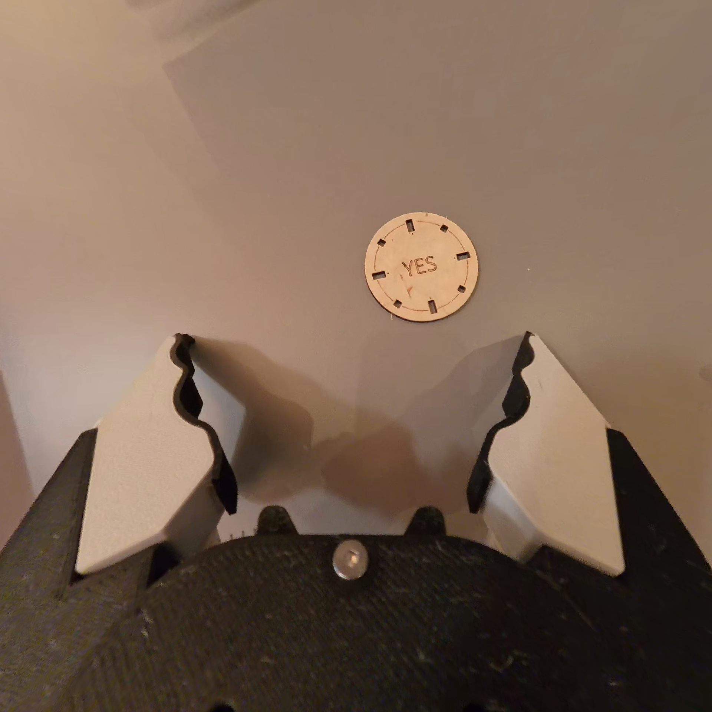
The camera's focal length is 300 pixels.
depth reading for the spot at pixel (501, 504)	66 mm
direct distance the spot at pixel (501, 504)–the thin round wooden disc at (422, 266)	106 mm
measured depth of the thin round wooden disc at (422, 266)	140 mm
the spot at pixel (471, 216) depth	146 mm
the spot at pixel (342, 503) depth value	131 mm
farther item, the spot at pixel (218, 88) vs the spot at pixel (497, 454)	The spot at pixel (218, 88)
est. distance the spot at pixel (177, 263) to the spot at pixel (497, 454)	155 mm
